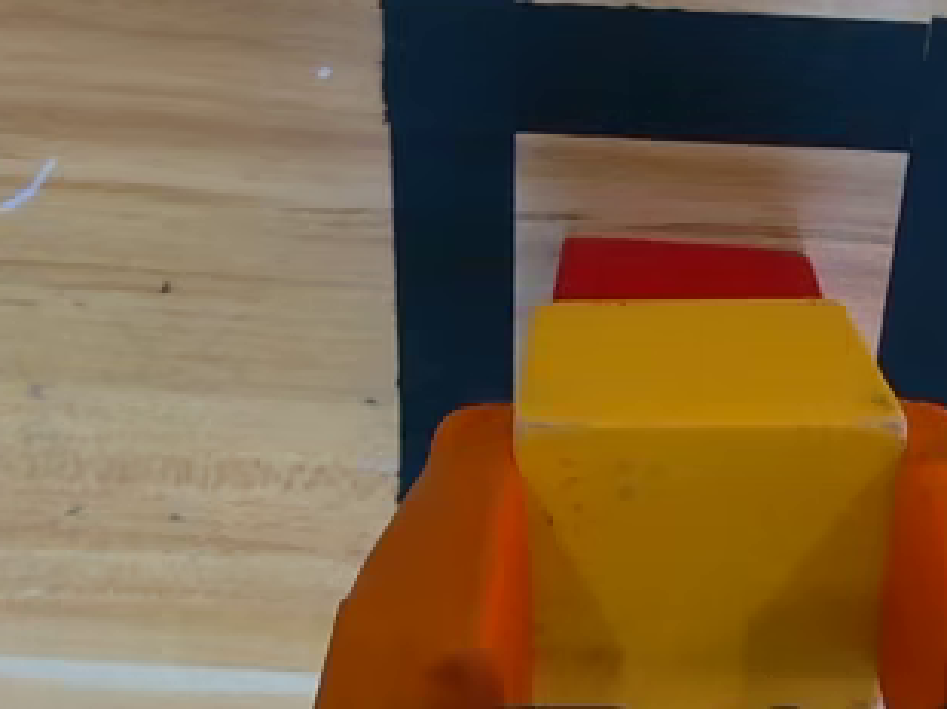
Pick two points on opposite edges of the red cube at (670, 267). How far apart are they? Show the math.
Actual size ~ 4.1 cm
Edge pixels: (560, 267), (811, 267)
Size in pixels = 811 - 560 = 251 px
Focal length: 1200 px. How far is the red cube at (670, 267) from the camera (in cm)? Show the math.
Distance = focal length * actual size / size in pixels = 1200 * 4.1 / 251 = 19.6 cm
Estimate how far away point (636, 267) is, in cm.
19.1
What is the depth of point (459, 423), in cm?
13.6
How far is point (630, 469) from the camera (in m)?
0.126
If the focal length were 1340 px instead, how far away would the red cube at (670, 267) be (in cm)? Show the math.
Distance = focal length * actual size / size in pixels = 1340 * 4.1 / 251 = 21.9 cm
